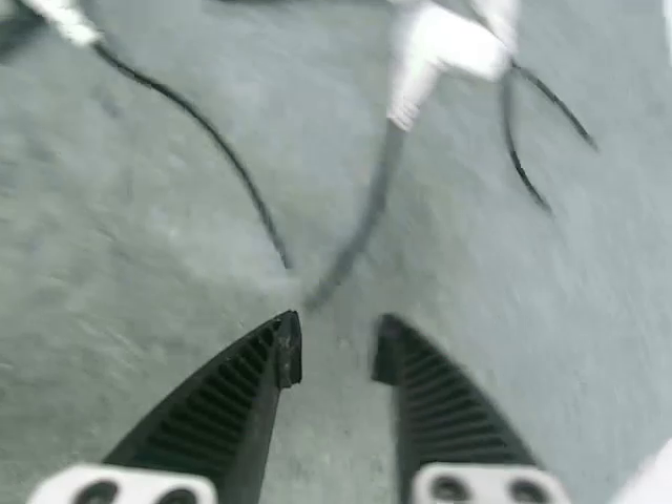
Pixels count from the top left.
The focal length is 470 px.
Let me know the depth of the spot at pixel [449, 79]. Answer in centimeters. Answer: ~28.2 centimeters
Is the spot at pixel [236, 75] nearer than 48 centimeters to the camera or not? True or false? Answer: true
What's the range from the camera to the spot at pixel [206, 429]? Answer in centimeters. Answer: ~8.8 centimeters
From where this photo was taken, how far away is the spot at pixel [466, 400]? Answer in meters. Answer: ~0.095 meters
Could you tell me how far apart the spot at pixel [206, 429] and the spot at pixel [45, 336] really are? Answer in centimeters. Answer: ~17.2 centimeters
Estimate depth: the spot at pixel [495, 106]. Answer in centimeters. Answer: ~30.0 centimeters
